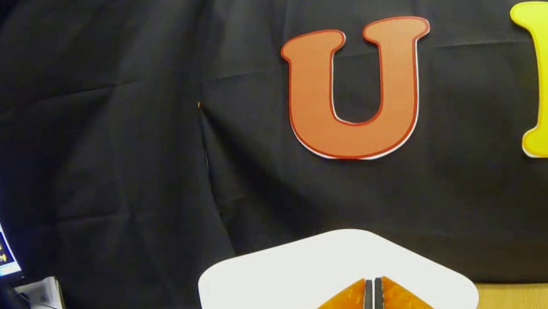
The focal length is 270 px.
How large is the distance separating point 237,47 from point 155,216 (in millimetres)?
511

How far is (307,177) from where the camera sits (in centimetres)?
52.1

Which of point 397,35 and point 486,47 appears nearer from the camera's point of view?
point 486,47

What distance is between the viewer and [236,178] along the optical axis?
67.1cm

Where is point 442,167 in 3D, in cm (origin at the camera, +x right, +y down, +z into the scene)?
(25.4, 2.1, 35.0)

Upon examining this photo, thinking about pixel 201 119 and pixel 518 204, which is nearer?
pixel 518 204

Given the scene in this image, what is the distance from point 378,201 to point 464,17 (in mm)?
390

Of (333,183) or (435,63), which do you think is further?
(333,183)

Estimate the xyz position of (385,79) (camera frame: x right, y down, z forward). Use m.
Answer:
(0.173, -0.143, 0.397)

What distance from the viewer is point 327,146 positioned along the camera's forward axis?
0.481 metres

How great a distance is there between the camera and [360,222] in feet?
1.514

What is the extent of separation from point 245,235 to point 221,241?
0.282 ft

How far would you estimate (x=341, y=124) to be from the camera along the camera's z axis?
1.501 feet

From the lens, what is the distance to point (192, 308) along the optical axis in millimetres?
686

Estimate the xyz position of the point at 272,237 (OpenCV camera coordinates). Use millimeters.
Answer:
(-13, 230, 643)

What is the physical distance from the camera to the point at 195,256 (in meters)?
0.697

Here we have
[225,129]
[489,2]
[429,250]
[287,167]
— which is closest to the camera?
[489,2]

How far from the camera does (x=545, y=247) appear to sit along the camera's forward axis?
24.7 cm

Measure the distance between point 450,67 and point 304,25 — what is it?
1.026ft

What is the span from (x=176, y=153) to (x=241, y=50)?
32.6cm

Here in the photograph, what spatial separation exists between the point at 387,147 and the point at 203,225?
54.1 centimetres

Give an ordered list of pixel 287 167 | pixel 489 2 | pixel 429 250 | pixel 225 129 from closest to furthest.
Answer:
1. pixel 489 2
2. pixel 429 250
3. pixel 287 167
4. pixel 225 129

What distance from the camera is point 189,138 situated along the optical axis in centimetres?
69.5
